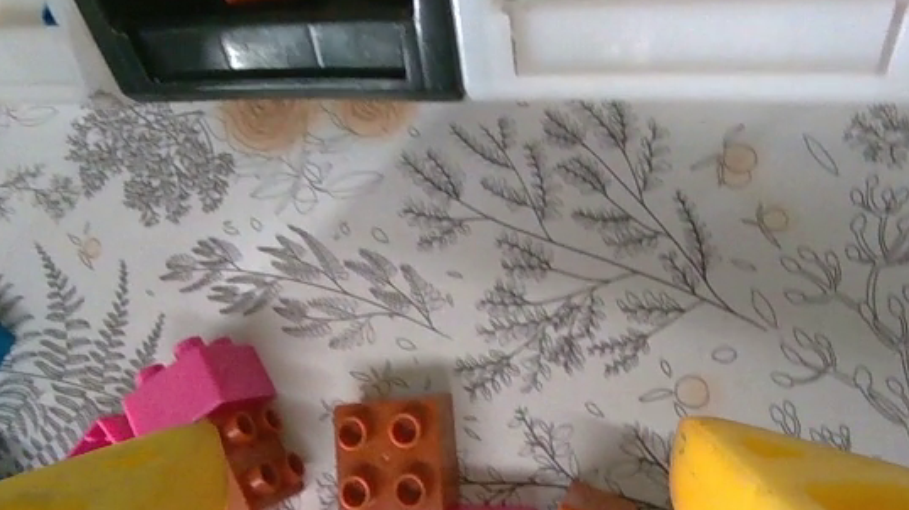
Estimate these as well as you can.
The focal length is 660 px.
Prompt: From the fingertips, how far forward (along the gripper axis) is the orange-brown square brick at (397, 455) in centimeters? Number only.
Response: 6.9

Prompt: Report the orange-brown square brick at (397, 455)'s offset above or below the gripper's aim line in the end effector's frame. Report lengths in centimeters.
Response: down 7.1

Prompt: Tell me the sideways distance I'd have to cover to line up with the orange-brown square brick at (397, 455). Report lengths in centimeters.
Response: left 1.3

